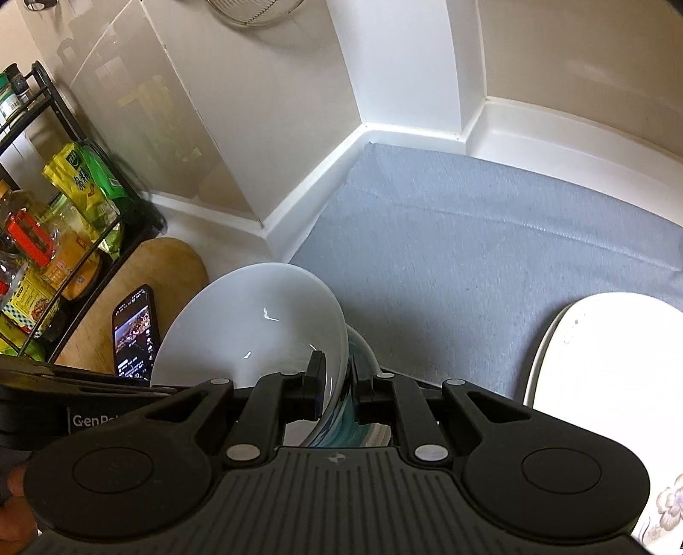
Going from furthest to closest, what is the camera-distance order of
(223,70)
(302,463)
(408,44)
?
(408,44) > (223,70) > (302,463)

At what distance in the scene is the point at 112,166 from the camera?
1.314ft

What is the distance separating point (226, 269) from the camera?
401 millimetres

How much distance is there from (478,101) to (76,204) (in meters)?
0.639

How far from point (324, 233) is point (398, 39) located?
25.8 cm

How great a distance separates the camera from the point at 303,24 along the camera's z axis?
0.871 ft

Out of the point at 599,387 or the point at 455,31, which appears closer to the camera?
the point at 599,387

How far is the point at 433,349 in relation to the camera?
265mm

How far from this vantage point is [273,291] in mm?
164

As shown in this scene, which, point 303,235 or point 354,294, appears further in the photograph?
point 303,235

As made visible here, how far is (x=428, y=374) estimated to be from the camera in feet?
0.829

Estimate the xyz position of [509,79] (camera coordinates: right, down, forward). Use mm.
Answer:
(253, -301, 336)

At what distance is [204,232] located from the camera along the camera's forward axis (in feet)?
1.469

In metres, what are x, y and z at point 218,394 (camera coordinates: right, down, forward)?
(-0.032, 0.030, 0.080)

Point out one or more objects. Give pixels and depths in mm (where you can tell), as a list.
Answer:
- grey mat [491, 239]: 312 mm
- bowl [252, 323]: 175 mm
- blue-striped dish [352, 433]
- white plate [606, 354]
- white column [405, 63]: 306 mm

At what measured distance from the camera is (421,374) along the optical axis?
10.03 inches

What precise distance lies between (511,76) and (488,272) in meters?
0.309

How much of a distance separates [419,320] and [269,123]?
9.91 inches
